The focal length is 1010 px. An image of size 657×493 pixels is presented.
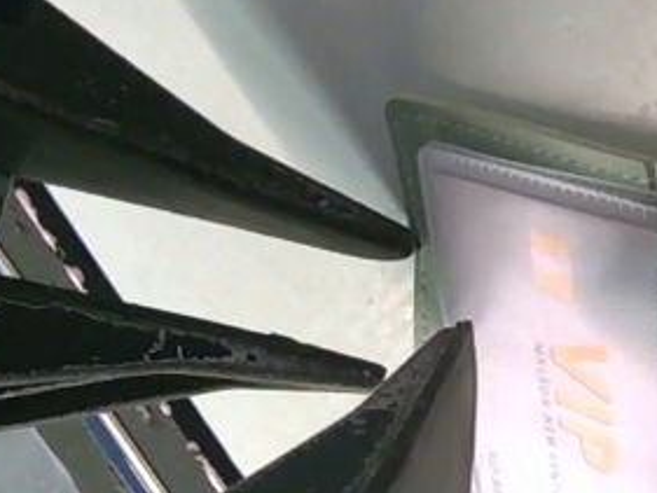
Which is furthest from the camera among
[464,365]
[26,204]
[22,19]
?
[26,204]

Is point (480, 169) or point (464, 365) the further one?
point (480, 169)

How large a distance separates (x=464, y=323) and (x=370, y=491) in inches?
3.17

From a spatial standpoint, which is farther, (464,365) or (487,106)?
(487,106)

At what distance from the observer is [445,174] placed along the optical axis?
0.172 meters

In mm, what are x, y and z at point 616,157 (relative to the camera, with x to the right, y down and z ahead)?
(43, -13, 146)

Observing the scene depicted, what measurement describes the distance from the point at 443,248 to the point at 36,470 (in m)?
0.334

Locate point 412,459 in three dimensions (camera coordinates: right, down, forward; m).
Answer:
(0.008, 0.021, 0.099)

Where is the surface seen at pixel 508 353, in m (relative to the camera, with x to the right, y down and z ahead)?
(0.032, 0.019, 0.178)

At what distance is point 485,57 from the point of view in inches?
6.37

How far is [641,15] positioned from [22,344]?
9.7cm

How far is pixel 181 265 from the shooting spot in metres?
0.284

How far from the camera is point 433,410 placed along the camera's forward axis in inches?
4.29

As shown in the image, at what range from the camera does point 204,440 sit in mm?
327

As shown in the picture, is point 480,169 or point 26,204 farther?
point 26,204

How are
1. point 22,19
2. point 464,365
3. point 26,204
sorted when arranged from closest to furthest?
point 464,365
point 22,19
point 26,204

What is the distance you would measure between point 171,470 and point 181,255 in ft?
0.340

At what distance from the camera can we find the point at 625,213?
144mm

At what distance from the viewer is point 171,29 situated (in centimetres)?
23.4

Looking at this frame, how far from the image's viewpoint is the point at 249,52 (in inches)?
8.45

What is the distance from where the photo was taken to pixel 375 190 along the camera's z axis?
20.1 centimetres

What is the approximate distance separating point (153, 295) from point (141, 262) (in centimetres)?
1.1

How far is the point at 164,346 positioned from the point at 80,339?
0.012 metres
